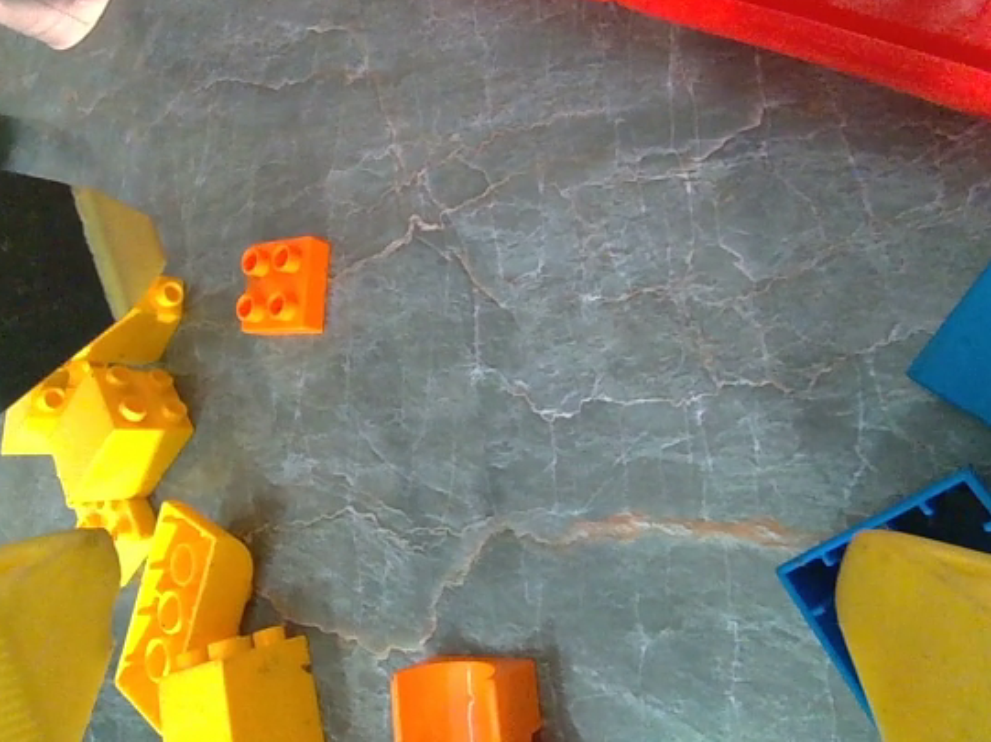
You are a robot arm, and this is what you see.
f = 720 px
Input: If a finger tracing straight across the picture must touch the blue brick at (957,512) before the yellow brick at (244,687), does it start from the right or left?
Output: right
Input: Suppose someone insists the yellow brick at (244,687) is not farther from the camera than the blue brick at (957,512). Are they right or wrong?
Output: wrong
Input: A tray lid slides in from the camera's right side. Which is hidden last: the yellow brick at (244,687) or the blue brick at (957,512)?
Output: the yellow brick
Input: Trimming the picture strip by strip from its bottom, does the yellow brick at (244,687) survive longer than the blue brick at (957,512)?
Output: no
